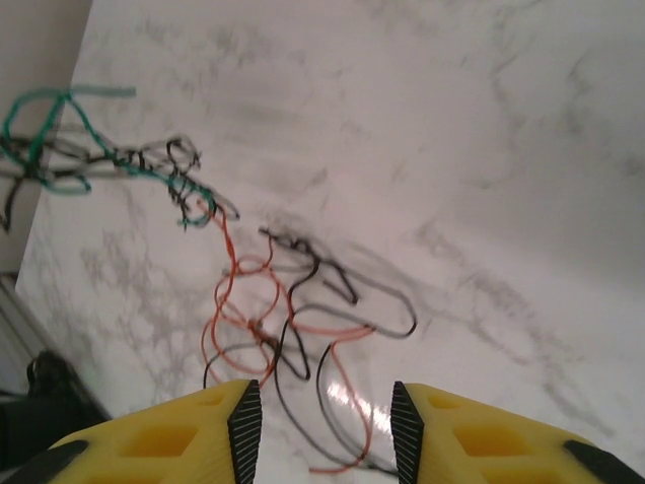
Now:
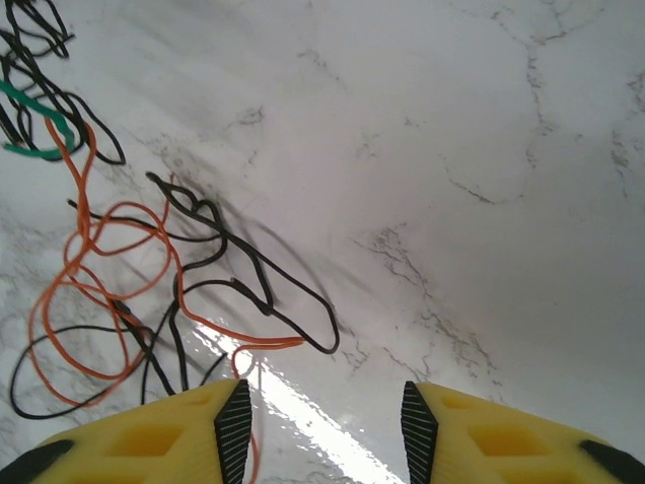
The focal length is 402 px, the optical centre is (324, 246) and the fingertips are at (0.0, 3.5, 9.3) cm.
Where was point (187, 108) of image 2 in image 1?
[273, 181]
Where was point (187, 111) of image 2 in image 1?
[276, 184]
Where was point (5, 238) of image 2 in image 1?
[177, 302]
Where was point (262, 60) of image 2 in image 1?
[318, 139]
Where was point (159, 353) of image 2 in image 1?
[287, 355]
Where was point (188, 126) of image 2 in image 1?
[278, 193]
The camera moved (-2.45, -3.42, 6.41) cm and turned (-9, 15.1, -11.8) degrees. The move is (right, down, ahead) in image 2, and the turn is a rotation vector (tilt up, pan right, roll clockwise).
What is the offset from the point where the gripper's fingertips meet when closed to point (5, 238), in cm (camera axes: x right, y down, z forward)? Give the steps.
Match in image 1: (177, 302)
Lens distortion: small
Without the rotation = (177, 302) rotated by (9, -15.1, 11.8) degrees = (39, 194)
Disparity in y = 194 − 238 = -44 px
Pixels from centre = 194 − 246 = -52 px
Depth = (focal length × move down − pixels from centre × move ahead) / disparity = (402 × (-3.42) − (-52) × 6.41) / (-44) = (-1374.84 − (-333.32)) / (-44) = -1041.52 / (-44) = 23.7 cm
Right of the camera ≈ -19.1 cm
Down from the camera ≈ -0.5 cm
Offset = (right, down, depth) − fingertips = (-19.1, -0.5, 23.7) − (0.0, 3.5, 9.3) = (-19.1, -4.0, 14.4) cm
Would the fingertips close on that exact spot? no
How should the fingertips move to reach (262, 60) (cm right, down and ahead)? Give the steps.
Match in image 1: (318, 139)
Lens distortion: small
Without the rotation = (318, 139) rotated by (9, -15.1, 11.8) degrees = (238, 53)
Disparity in x = 238 − 262 = -24 px
Pixels from centre = 238 − 324 = -86 px
Depth = (focal length × move right − pixels from centre × move ahead) / disparity = (402 × (-2.45) − (-86) × 6.41) / (-24) = (-984.9 − (-551.26)) / (-24) = -433.64 / (-24) = 18.1 cm
Right of the camera = (x − centre x) × depth / focal length = (262 − 324) × 18.1 / 402 = -2.8 cm
Down from the camera = (y − centre y) × depth / focal length = (60 − 246) × 18.1 / 402 = -8.4 cm
Offset = (right, down, depth) − fingertips = (-2.8, -8.4, 18.1) − (0.0, 3.5, 9.3) = (-2.8, -11.9, 8.8) cm
Would the fingertips close on that exact spot? no
